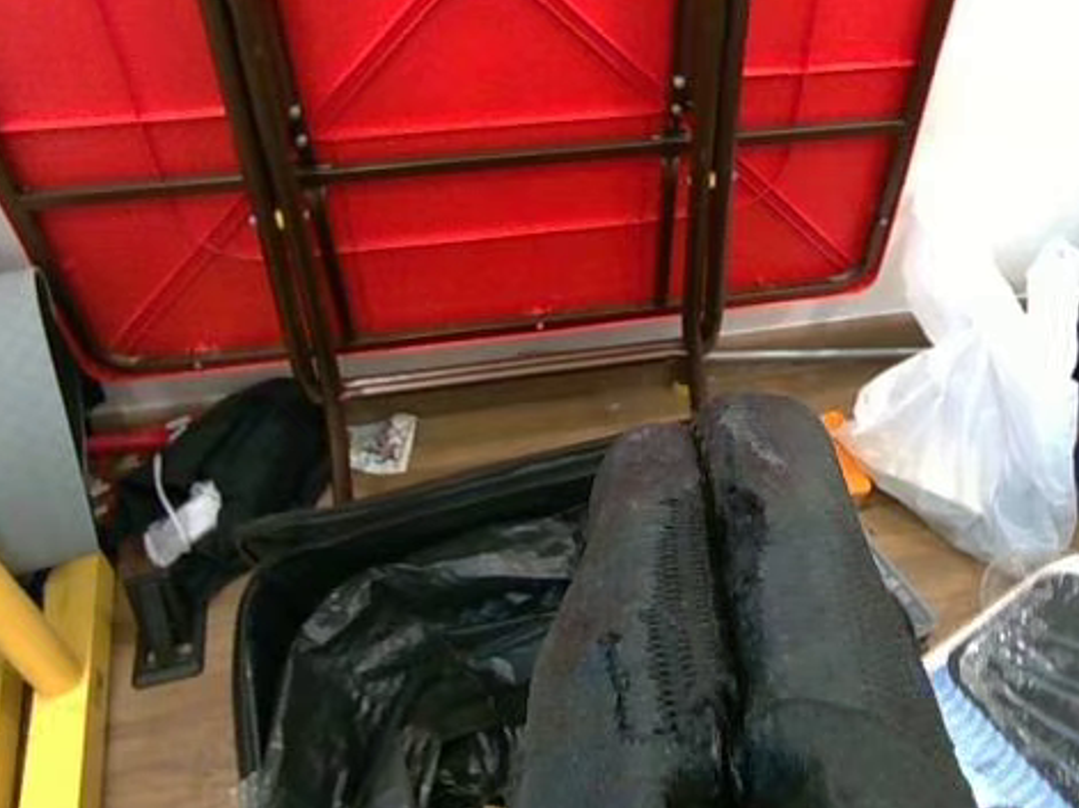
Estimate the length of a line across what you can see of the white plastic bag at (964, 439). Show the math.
Actual size ≈ 31.6 cm
Edges: (947, 540), (995, 267)
Size in pixels = √((995 − 947)² + (540 − 267)²) = 277 px
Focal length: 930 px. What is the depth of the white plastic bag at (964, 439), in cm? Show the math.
Depth = focal length × actual size ÷ size in pixels = 930 × 31.6 ÷ 277 = 106.1 cm
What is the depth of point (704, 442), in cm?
8.8
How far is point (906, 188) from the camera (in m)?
1.107
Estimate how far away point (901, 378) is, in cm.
105.9
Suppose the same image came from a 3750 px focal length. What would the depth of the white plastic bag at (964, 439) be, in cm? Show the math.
Depth = focal length × actual size ÷ size in pixels = 3750 × 31.6 ÷ 277 = 427.8 cm
